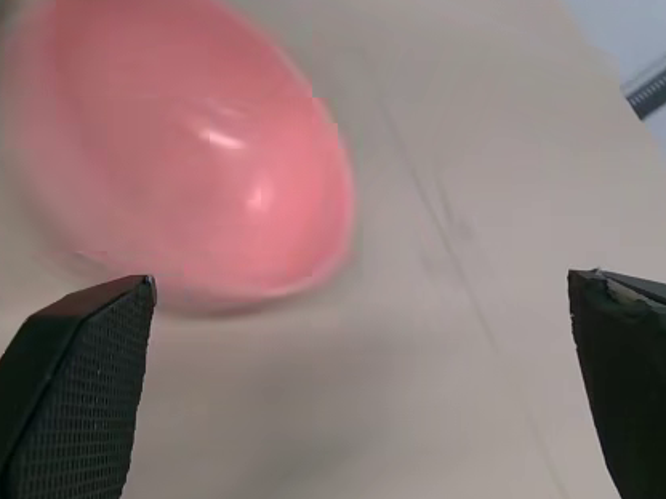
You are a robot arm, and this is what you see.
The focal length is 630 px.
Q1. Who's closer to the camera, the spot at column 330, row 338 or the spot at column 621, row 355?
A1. spot at column 621, row 355

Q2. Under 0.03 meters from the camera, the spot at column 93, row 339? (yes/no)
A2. No

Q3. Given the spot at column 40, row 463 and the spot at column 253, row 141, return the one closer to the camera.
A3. spot at column 40, row 463

